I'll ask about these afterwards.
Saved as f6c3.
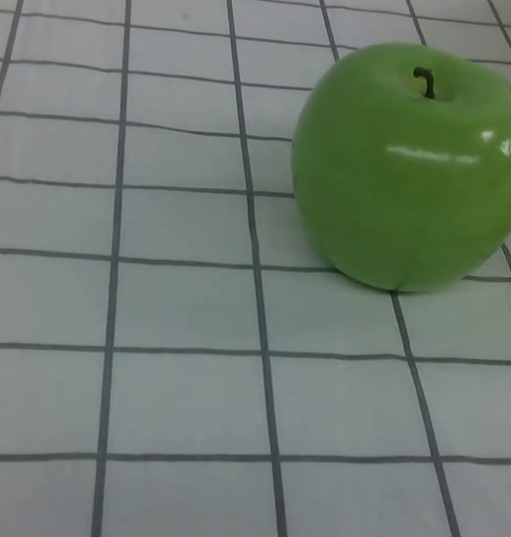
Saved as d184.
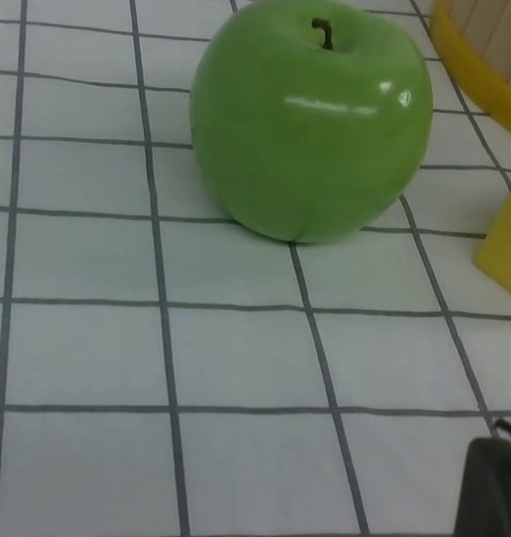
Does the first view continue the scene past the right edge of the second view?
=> No.
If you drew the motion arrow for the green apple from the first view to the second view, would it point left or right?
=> Left.
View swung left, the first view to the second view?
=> No.
